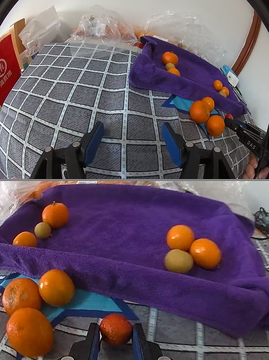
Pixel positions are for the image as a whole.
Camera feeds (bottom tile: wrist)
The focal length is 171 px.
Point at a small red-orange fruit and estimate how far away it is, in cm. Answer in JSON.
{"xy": [115, 330], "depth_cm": 11.0}
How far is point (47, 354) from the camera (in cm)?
12.4
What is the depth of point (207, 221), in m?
0.23
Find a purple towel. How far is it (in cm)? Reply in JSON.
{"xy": [112, 227], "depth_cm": 22.9}
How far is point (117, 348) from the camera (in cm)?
12.6
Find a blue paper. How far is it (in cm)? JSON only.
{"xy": [85, 301], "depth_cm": 15.6}
